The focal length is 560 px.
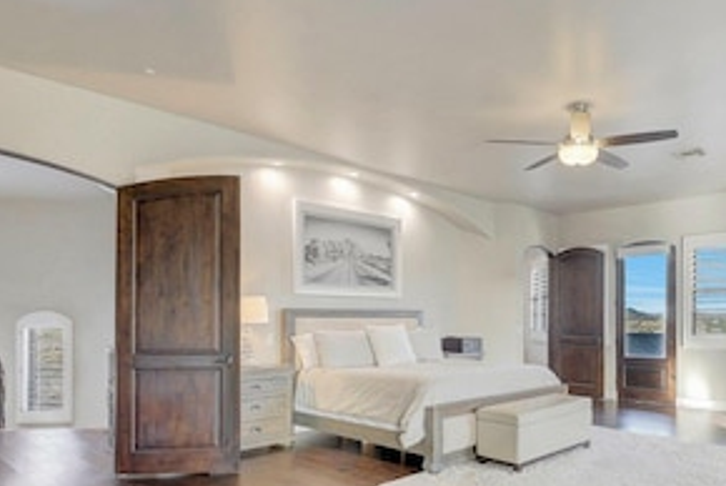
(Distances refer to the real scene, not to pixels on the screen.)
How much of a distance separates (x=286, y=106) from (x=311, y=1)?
1.66m

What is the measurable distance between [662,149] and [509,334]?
3.79m

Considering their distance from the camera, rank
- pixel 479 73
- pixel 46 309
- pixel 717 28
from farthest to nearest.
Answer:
pixel 46 309 → pixel 479 73 → pixel 717 28

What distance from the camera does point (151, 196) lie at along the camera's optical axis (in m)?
5.04

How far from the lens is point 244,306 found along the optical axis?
18.5 ft

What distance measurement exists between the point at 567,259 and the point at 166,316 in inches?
239

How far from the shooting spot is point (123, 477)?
465 cm

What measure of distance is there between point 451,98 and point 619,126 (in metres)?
1.54

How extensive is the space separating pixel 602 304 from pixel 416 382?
15.7ft

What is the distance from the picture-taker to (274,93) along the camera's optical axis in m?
4.71

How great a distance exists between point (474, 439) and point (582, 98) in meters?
2.85

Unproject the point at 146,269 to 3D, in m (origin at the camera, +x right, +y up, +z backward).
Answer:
(-1.62, -0.27, -4.97)

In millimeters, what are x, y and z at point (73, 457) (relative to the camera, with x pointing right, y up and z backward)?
(-2505, -1996, -5505)

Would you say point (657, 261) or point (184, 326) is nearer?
point (184, 326)

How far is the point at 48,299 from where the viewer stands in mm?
9422

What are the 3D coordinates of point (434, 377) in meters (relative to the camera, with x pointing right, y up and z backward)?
(0.64, -1.14, -4.58)

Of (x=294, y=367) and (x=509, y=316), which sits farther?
(x=509, y=316)

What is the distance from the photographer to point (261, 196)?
20.4ft

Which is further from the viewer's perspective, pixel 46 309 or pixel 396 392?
pixel 46 309

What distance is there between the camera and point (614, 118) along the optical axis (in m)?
4.56

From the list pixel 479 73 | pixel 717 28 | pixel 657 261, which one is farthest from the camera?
pixel 657 261

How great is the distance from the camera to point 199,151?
5607mm

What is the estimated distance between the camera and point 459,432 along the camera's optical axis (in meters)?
4.42
